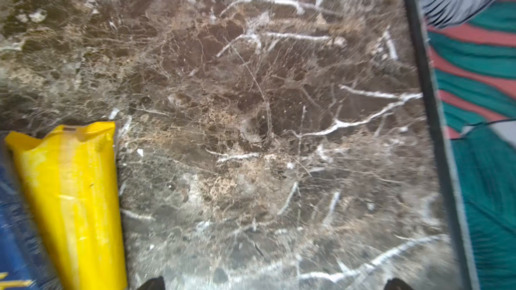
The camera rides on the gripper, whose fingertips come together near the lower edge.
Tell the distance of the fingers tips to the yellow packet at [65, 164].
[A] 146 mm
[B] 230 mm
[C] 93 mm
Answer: [B] 230 mm
